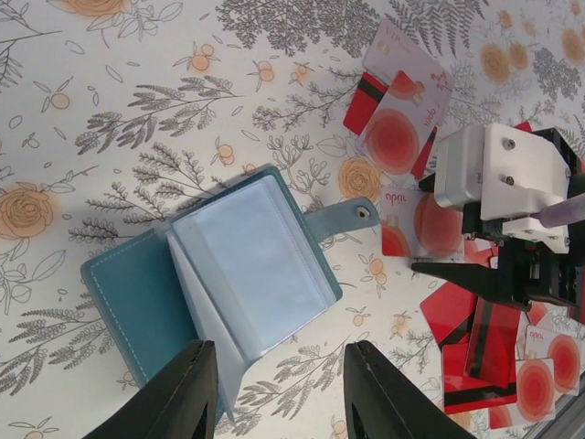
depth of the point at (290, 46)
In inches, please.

About 11.4 in.

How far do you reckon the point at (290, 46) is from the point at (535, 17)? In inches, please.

About 12.5 in.

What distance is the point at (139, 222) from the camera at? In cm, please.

About 22.8 cm.

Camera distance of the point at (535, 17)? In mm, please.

About 437 mm.

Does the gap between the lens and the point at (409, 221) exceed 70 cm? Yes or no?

No.

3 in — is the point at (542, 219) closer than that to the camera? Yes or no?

No.

